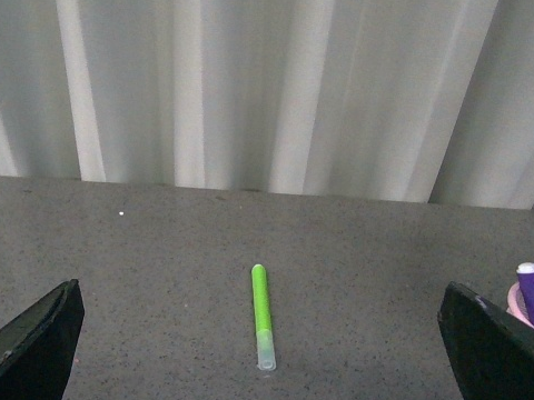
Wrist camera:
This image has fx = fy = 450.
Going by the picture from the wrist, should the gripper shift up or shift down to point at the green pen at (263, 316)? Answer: Down
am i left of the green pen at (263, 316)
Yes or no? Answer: Yes
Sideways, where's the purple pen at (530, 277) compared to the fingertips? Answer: Right 22.4 centimeters
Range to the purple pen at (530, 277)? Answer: 32.7 centimeters
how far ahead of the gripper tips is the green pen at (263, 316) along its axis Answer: 25.5 centimeters
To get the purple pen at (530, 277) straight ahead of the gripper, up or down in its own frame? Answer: Down
